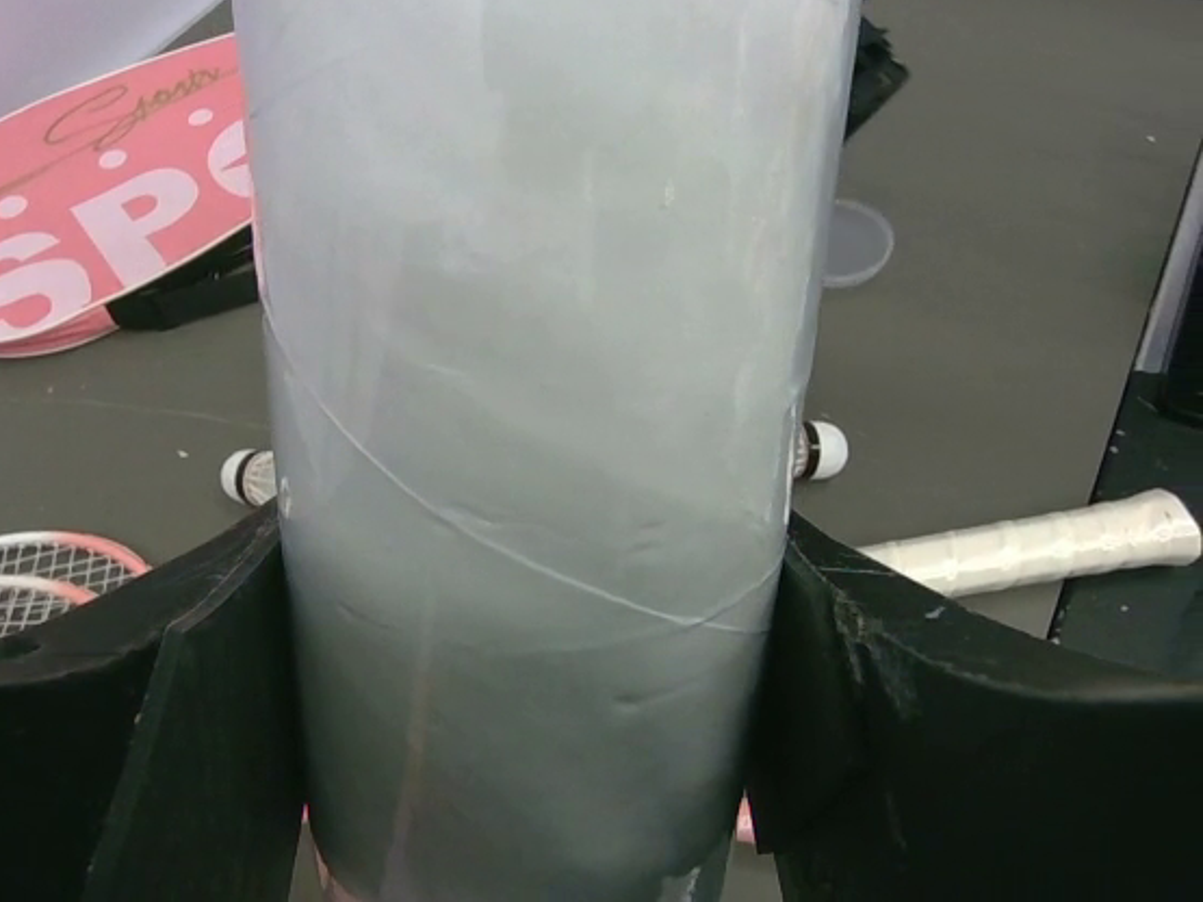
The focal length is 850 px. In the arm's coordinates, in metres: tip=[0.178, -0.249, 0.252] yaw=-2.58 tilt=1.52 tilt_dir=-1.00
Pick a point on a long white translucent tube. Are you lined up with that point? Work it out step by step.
Long white translucent tube: at (545, 87)
Where the gripper would land if it went straight down: (525, 492)
Gap right in the picture ≈ 0.016 m
Gap up in the picture ≈ -0.016 m, after correcting for the viewing angle (in raw pixels, the point is above the landing spot)
Picture right, in the arm's axes = (cos(yaw), sin(yaw)) = (cos(-2.58), sin(-2.58)) = (-0.846, -0.533)
Picture up, in the arm's axes = (-sin(yaw), cos(yaw)) = (0.533, -0.846)
Move = gap right × picture right + gap up × picture up = 0.016 × (-0.846, -0.533) + (-0.016) × (0.533, -0.846) = (-0.022, 0.005) m
Goal = tip + move = (0.178, -0.249) + (-0.022, 0.005) = (0.156, -0.244) m
Length of the move = √((-0.022)² + 0.005²) = 0.023 m
Lined up (within 0.02 m)? 0.023 ≥ 0.02, so no
